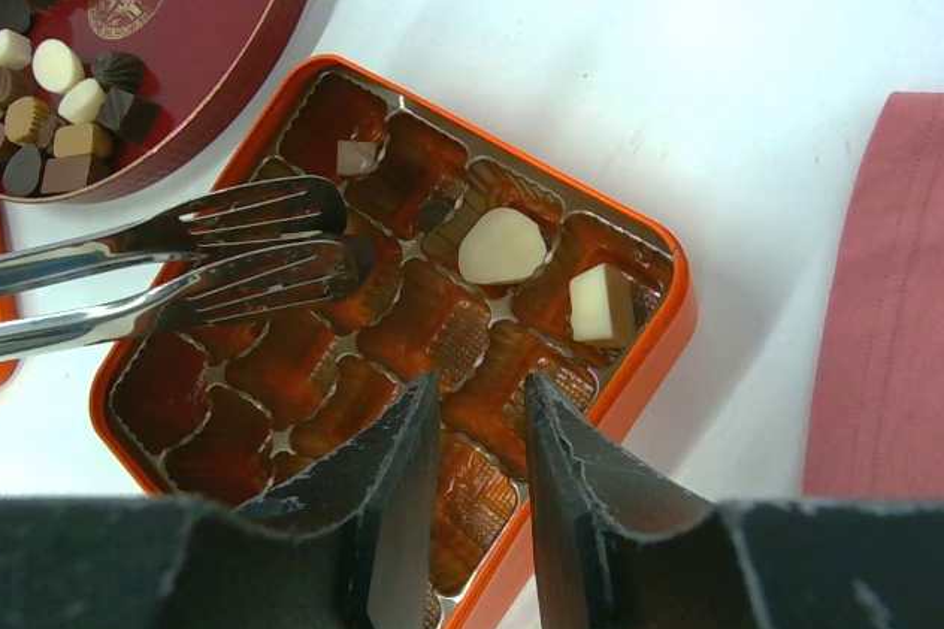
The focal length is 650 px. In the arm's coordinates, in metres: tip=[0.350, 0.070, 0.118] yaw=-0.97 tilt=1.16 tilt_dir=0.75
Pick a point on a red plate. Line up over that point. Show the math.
Red plate: pixel (193, 9)
Where the gripper would land: (577, 420)
Gap right in the image ≈ -0.217 m
Gap up in the image ≈ 0.243 m
Image right, in the arm's axes = (cos(yaw), sin(yaw)) = (cos(-0.97), sin(-0.97)) = (0.565, -0.825)
Image up, in the arm's axes = (-sin(yaw), cos(yaw)) = (0.825, 0.565)
Move = gap right × image right + gap up × image up = -0.217 × (0.565, -0.825) + 0.243 × (0.825, 0.565) = (0.078, 0.316) m
Goal = tip + move = (0.350, 0.070) + (0.078, 0.316) = (0.428, 0.386) m
Length of the move = √(0.078² + 0.316²) = 0.325 m
Already lined up (within 0.02 m)? 0.325 ≥ 0.02, so no
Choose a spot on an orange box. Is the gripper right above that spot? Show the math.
Orange box: pixel (297, 365)
Where the gripper would land: (577, 420)
Gap right in the image ≈ -0.116 m
Gap up in the image ≈ 0.025 m
Image right, in the arm's axes = (cos(yaw), sin(yaw)) = (cos(-0.97), sin(-0.97)) = (0.565, -0.825)
Image up, in the arm's axes = (-sin(yaw), cos(yaw)) = (0.825, 0.565)
Move = gap right × image right + gap up × image up = -0.116 × (0.565, -0.825) + 0.025 × (0.825, 0.565) = (-0.045, 0.110) m
Goal = tip + move = (0.350, 0.070) + (-0.045, 0.110) = (0.305, 0.180) m
Length of the move = √((-0.045)² + 0.110²) = 0.119 m
Lined up (within 0.02 m)? 0.119 ≥ 0.02, so no
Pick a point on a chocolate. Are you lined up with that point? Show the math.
Chocolate: pixel (118, 69)
Where the gripper would land: (577, 420)
Gap right in the image ≈ -0.257 m
Gap up in the image ≈ 0.207 m
Image right, in the arm's axes = (cos(yaw), sin(yaw)) = (cos(-0.97), sin(-0.97)) = (0.565, -0.825)
Image up, in the arm's axes = (-sin(yaw), cos(yaw)) = (0.825, 0.565)
Move = gap right × image right + gap up × image up = -0.257 × (0.565, -0.825) + 0.207 × (0.825, 0.565) = (0.026, 0.329) m
Goal = tip + move = (0.350, 0.070) + (0.026, 0.329) = (0.376, 0.399) m
Length of the move = √(0.026² + 0.329²) = 0.330 m
Lined up (within 0.02 m)? 0.330 ≥ 0.02, so no
